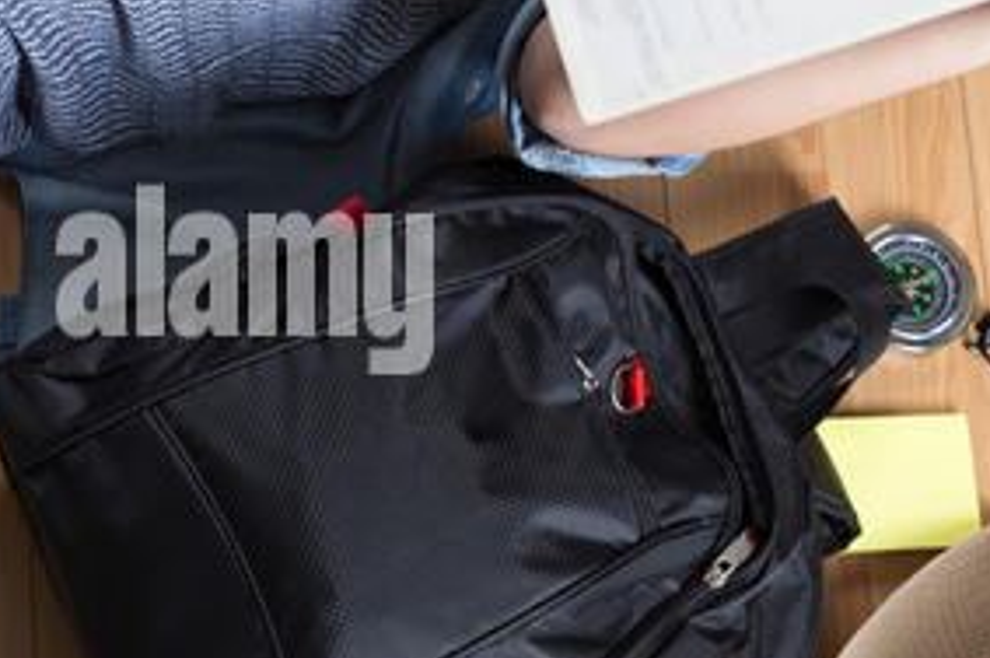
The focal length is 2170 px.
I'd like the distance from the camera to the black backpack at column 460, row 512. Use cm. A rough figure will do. 99cm.
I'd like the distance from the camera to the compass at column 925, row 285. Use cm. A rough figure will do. 118cm.
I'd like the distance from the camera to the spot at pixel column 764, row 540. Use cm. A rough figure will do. 102cm.
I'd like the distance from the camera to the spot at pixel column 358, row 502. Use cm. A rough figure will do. 99cm.
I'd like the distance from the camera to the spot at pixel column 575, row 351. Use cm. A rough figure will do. 103cm.
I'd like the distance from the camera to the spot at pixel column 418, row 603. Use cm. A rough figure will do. 98cm.
